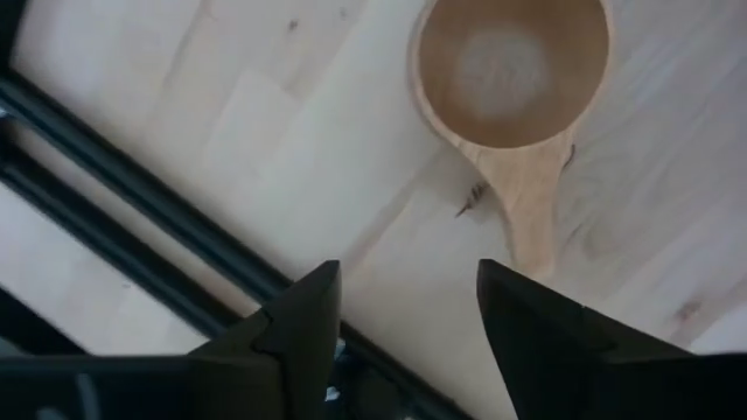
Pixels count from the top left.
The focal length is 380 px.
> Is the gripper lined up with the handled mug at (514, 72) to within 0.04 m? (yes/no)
no
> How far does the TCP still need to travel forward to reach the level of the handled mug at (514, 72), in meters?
approximately 0.129 m
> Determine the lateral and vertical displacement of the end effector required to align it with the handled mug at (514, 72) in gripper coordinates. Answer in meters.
0.067 m to the right, 0.058 m up
